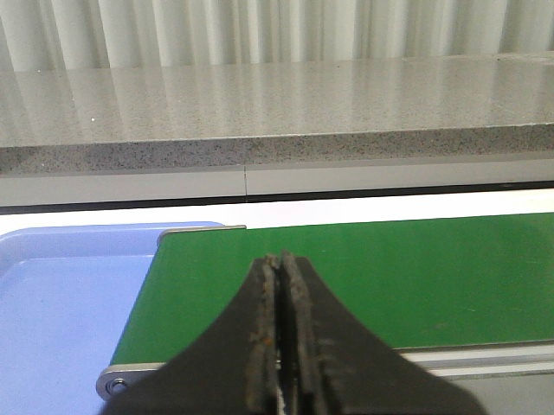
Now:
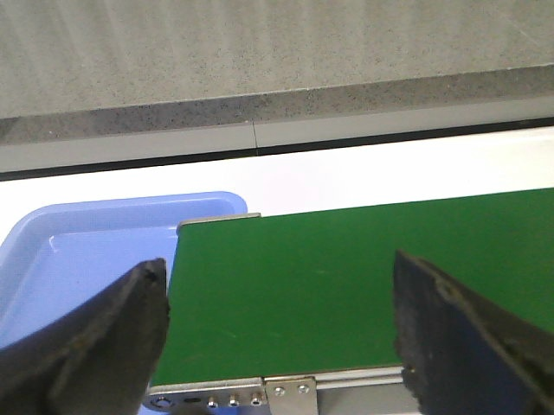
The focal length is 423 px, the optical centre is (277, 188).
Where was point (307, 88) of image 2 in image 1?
[299, 134]
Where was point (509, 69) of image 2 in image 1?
[487, 127]
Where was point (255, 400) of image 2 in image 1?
hidden
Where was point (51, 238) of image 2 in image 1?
[21, 262]
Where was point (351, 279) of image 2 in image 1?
[340, 279]
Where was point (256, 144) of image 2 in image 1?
[246, 192]
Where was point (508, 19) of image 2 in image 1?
[483, 97]
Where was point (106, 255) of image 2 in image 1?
[77, 278]
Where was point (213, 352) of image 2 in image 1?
[184, 338]
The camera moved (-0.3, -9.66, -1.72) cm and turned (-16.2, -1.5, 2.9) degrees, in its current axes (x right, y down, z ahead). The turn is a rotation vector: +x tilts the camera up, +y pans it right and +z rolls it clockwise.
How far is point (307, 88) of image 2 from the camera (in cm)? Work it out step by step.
Same point in image 1: (299, 134)
Lens distortion: small
Without the rotation = (299, 134) rotated by (16.2, 1.5, -2.9) degrees = (306, 3)
Parallax in y = 3 - 88 = -85 px
Pixels from centre = 3 - 188 = -185 px
Depth = (focal length * move down - pixels from centre * move ahead) / parallax = (423 * (-9.66) - (-185) * (-1.72)) / (-85) = (-4086.18 - 318.2) / (-85) = -4404.38 / (-85) = 51.8 cm
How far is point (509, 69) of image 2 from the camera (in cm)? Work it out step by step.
Same point in image 1: (487, 127)
Lens distortion: small
Without the rotation = (487, 127) rotated by (16.2, 1.5, -2.9) degrees = (514, -18)
Parallax in y = -18 - 69 = -87 px
Pixels from centre = -18 - 188 = -206 px
Depth = (focal length * move down - pixels from centre * move ahead) / parallax = (423 * (-9.66) - (-206) * (-1.72)) / (-87) = (-4086.18 - 354.32) / (-87) = -4440.5 / (-87) = 51.0 cm
